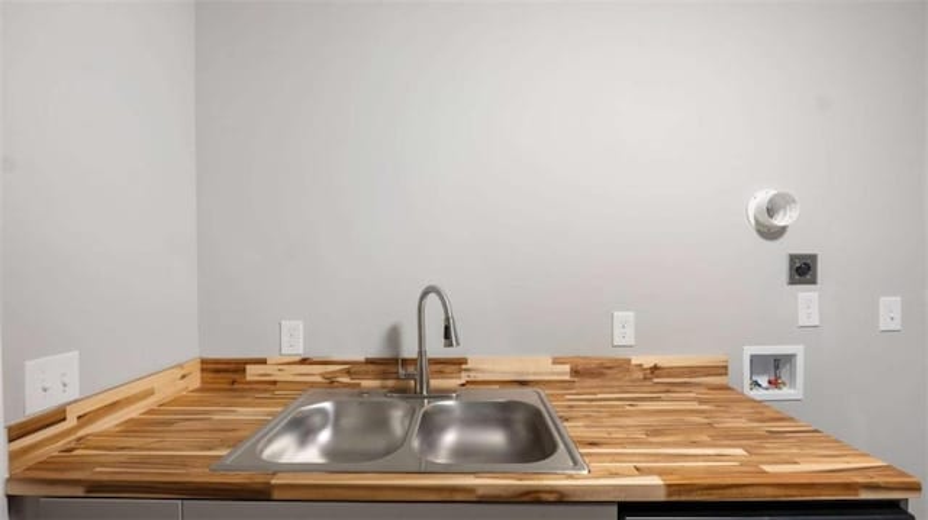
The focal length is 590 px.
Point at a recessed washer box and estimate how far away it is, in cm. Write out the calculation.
Pixel: (773, 372)
Edge pixels: (741, 377), (804, 371)
Span in the image = sqrt((804 - 741)^2 + (377 - 371)^2) = 63 px
Physical span: about 18.8 cm
Distance = focal length * physical span / span in the image = 590 * 18.8 / 63 = 176.1 cm
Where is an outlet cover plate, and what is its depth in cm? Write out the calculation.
Pixel: (52, 381)
Edge pixels: (26, 406), (79, 355)
Span in the image = sqrt((79 - 26)^2 + (406 - 355)^2) = 74 px
Physical span: about 15.2 cm
Distance = focal length * physical span / span in the image = 590 * 15.2 / 74 = 121.2 cm
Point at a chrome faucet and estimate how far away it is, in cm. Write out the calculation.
Pixel: (422, 349)
Edge pixels: (416, 394), (441, 288)
Span in the image = sqrt((441 - 416)^2 + (394 - 288)^2) = 109 px
Physical span: about 30.1 cm
Distance = focal length * physical span / span in the image = 590 * 30.1 / 109 = 162.9 cm
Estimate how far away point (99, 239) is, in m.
1.358
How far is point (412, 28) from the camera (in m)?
1.739
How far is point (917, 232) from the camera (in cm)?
175.0
